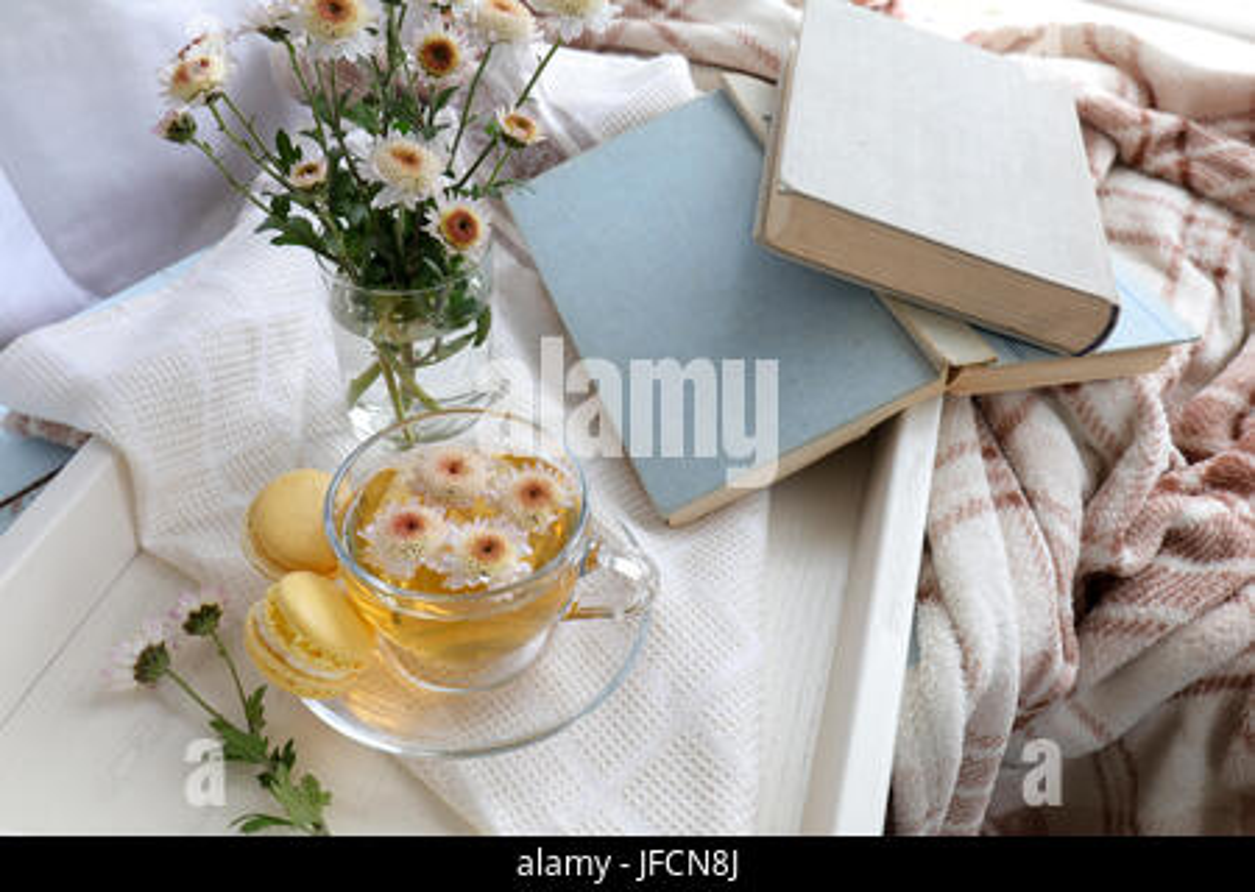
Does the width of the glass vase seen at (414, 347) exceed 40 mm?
yes
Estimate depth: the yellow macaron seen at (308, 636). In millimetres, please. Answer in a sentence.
The yellow macaron seen at (308, 636) lies at roughly 617 mm from the camera.
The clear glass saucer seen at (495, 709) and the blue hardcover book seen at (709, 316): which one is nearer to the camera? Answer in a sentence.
Measured from the camera, the closer of the clear glass saucer seen at (495, 709) and the blue hardcover book seen at (709, 316) is the clear glass saucer.
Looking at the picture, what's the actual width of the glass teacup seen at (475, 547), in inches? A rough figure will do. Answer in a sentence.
The glass teacup seen at (475, 547) is roughly 4 in across.
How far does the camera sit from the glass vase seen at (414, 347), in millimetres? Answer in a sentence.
The z-distance from the camera to the glass vase seen at (414, 347) is 682 mm.
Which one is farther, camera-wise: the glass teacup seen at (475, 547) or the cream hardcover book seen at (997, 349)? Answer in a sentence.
Out of the glass teacup seen at (475, 547) and the cream hardcover book seen at (997, 349), the one further from the camera is the cream hardcover book.
